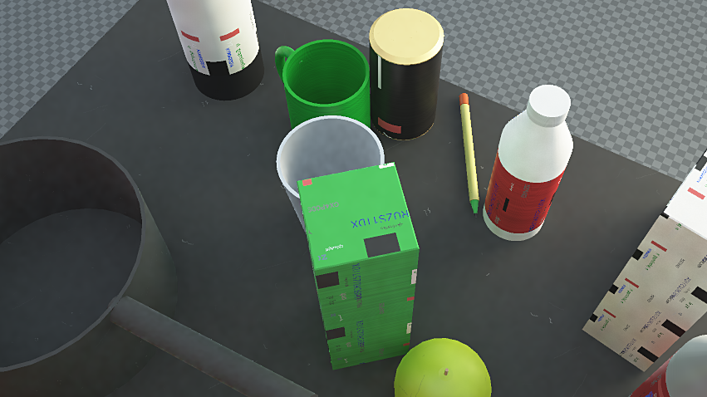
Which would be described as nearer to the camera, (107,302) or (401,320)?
(401,320)

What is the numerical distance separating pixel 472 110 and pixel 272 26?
0.800 ft

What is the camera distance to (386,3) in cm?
175.7

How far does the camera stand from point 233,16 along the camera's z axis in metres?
0.674

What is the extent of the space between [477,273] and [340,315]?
0.616ft

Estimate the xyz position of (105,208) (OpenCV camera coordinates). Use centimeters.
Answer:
(-23.4, 0.9, 69.4)

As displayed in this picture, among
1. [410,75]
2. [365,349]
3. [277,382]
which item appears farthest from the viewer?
[410,75]

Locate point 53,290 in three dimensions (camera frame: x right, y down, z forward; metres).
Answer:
(-0.269, 0.082, 0.657)

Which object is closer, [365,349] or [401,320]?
[401,320]

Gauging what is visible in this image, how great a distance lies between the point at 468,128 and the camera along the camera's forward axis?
726 millimetres

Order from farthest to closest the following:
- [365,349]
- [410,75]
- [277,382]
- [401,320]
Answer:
[410,75]
[365,349]
[401,320]
[277,382]

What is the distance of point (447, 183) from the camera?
2.314 feet

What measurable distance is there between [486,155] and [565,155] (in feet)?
0.509

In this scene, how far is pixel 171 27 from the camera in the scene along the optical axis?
81.9 centimetres

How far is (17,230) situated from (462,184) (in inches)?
16.66

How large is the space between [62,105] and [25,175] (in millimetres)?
150

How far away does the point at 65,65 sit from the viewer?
1690mm

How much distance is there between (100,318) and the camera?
523 millimetres

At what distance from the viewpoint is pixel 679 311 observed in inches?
20.11

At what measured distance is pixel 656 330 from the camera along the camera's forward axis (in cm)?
54.8

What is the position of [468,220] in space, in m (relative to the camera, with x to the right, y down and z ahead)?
(0.108, 0.021, 0.684)

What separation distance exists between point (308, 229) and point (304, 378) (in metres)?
0.205
